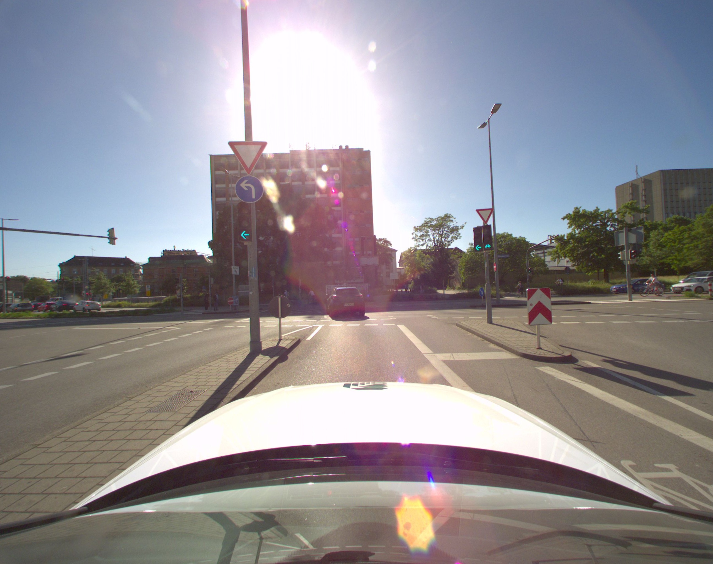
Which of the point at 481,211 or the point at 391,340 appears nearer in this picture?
the point at 391,340

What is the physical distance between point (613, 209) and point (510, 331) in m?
47.2

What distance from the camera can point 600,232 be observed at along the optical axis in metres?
35.5

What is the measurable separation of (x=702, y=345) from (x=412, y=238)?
55.7 m

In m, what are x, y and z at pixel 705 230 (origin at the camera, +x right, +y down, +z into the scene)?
(50.46, -7.23, 39.16)

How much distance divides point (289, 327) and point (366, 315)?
15.1 feet

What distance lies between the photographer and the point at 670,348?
5.63m

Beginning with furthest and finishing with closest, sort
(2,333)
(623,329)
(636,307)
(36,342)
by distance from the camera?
(2,333), (636,307), (36,342), (623,329)

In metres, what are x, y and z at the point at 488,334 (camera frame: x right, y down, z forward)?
(3.33, 1.41, 7.02)

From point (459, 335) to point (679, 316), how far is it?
837cm

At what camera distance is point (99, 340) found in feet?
31.4

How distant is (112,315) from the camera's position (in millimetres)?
24611

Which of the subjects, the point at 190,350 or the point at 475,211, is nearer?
the point at 190,350

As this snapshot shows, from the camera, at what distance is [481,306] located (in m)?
16.9

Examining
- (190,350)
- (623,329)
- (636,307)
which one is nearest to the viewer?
(190,350)

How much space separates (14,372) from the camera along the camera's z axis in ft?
18.8

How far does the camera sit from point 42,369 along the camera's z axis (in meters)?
5.77

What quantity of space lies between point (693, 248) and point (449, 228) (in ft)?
117

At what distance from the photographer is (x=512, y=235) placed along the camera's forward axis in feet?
119

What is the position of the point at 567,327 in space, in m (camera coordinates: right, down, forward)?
(6.26, 1.42, 8.11)

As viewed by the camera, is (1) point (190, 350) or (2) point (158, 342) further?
(2) point (158, 342)

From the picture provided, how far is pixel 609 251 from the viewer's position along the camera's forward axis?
34221mm

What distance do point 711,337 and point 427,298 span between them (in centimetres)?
2495
